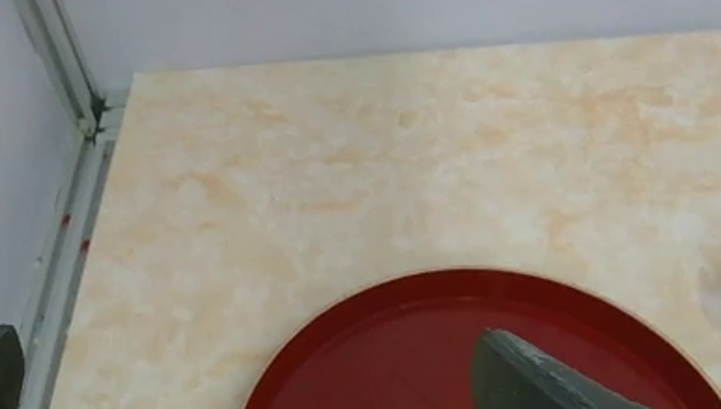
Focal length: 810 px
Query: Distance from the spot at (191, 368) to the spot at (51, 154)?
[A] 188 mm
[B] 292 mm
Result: B
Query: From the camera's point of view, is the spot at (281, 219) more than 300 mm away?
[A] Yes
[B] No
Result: A
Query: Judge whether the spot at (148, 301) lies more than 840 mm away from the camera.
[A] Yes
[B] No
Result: B
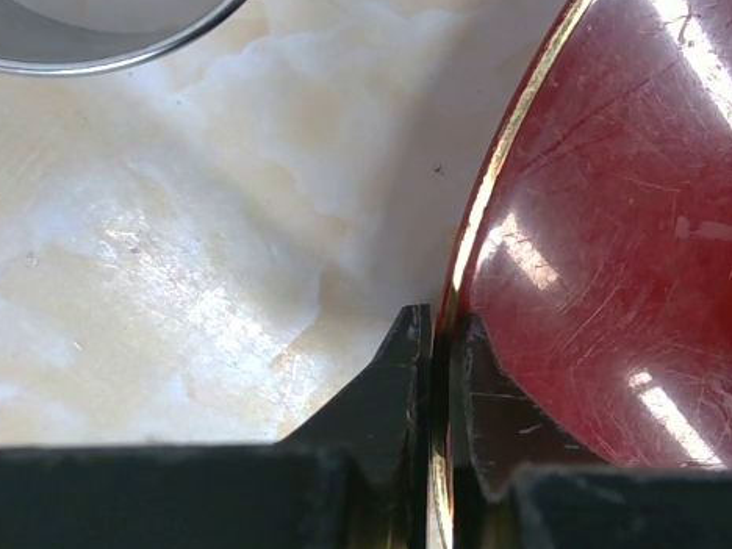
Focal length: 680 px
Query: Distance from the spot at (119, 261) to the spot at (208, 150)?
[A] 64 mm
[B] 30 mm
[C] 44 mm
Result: B
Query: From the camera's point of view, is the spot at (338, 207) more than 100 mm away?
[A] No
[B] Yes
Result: B
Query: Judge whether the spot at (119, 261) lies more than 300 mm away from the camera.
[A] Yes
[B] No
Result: B
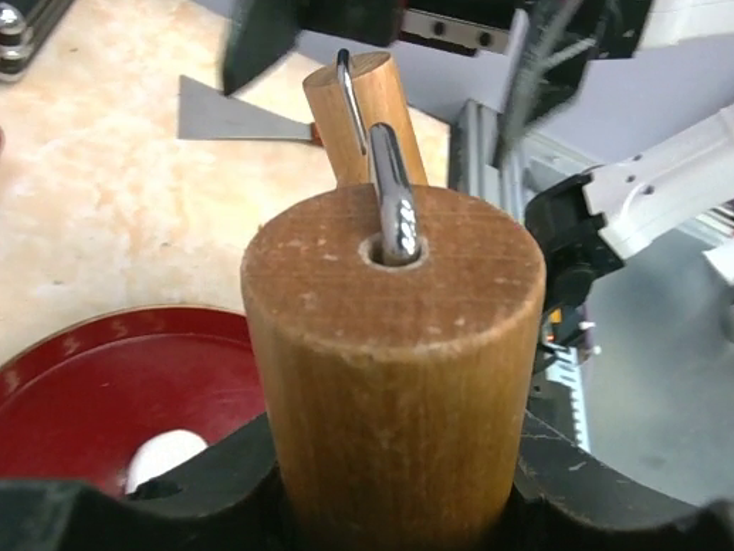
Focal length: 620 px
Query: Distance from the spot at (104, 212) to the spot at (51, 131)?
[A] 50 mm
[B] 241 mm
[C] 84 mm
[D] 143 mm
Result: C
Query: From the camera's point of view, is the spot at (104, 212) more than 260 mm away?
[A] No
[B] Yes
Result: B
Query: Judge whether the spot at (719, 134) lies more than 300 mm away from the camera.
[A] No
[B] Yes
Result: B
